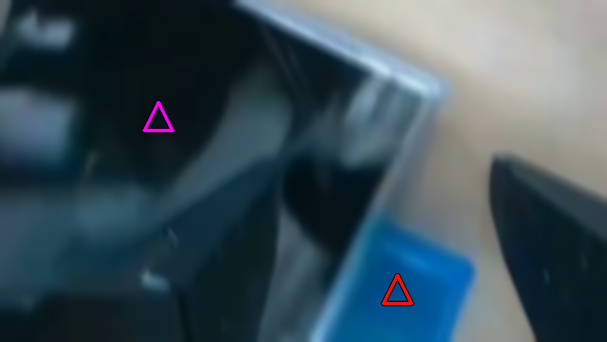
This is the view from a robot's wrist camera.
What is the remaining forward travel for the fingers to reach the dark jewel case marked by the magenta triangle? 3.3 cm forward.
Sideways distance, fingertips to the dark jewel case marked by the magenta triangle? Maybe 6.1 cm left.
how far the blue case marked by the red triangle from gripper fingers About 2.5 cm.
